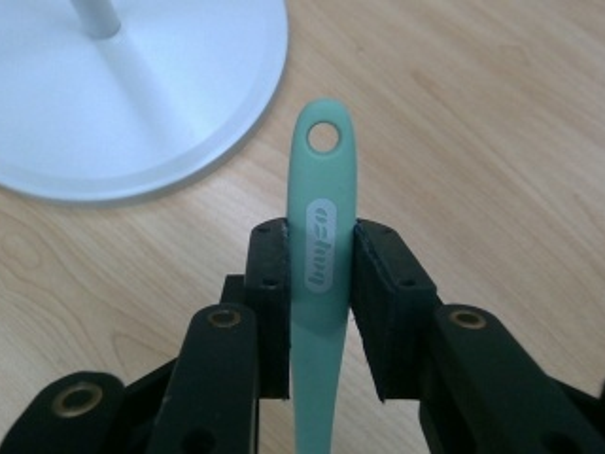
The spot at (324, 343) is at a depth of 11.3 cm.
Looking through the camera, the spot at (532, 31) is about 26.4 cm away.
The Euclidean distance from the spot at (225, 337) to the spot at (324, 343) measures 5.4 cm.
A string stretched from the spot at (396, 415) to the spot at (501, 243) would measure 10.6 cm.
From the viewpoint of this photo, the spot at (225, 337) is 6.5 cm away.
The estimated distance from the spot at (577, 122) to the spot at (4, 40) is 33.2 cm.
